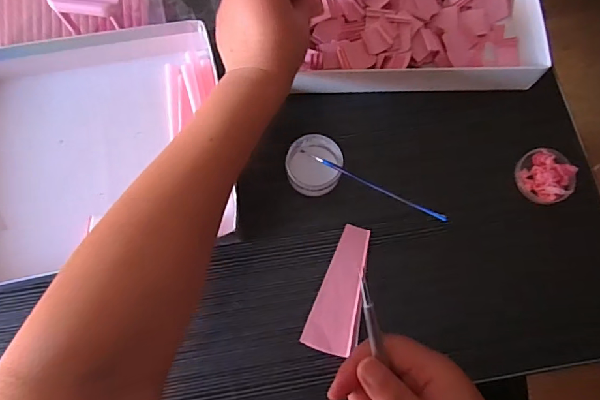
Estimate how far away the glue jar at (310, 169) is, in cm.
38.8
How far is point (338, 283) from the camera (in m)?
0.368
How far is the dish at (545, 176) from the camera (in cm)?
39.8
